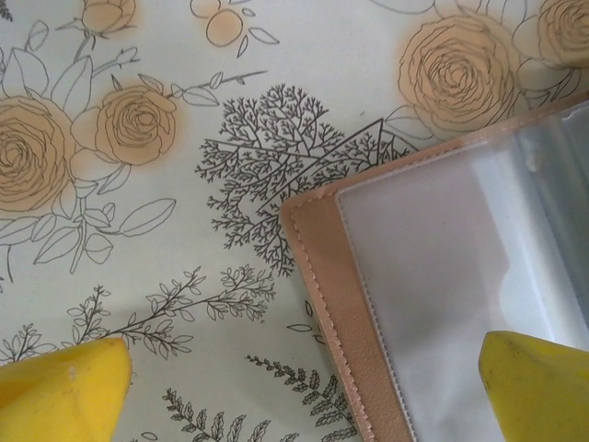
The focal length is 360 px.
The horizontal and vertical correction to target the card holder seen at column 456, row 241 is 4.9 cm to the right and 1.6 cm up.
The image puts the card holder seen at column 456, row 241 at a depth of 11.4 cm.
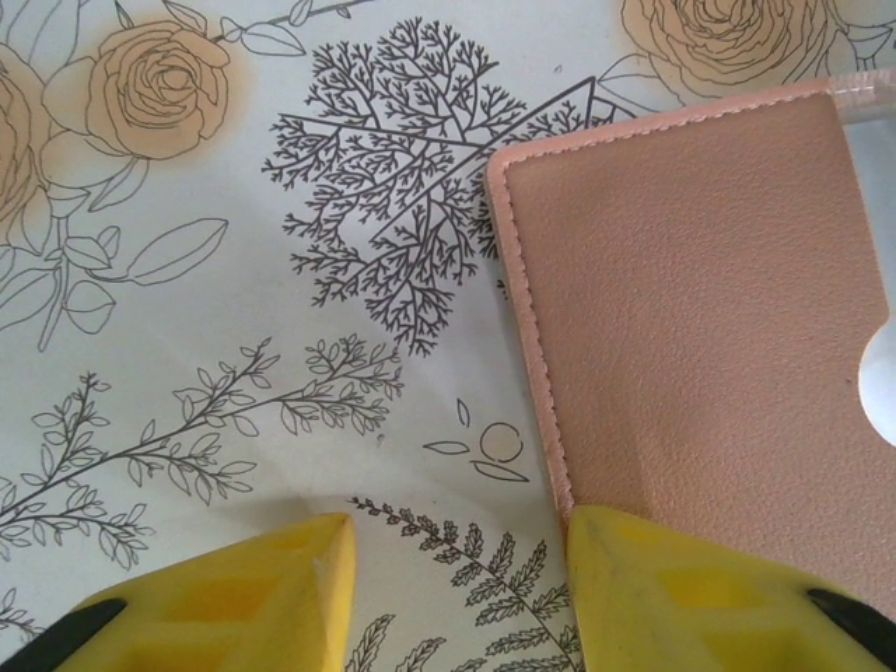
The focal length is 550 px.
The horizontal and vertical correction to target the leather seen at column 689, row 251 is 4.0 cm to the right and 4.4 cm up.
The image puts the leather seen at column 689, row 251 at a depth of 9.6 cm.
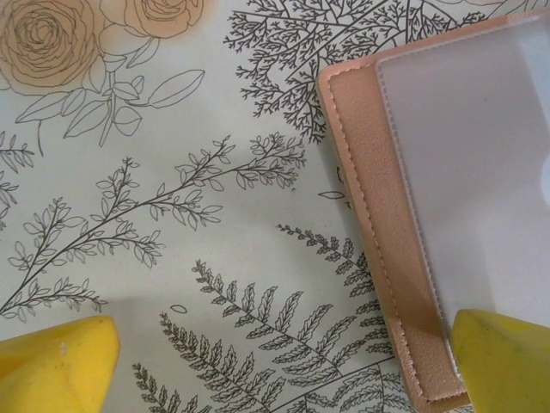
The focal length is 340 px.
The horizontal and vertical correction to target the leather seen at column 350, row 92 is 2.0 cm to the right and 5.9 cm up.
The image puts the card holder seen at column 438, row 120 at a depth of 10.4 cm.
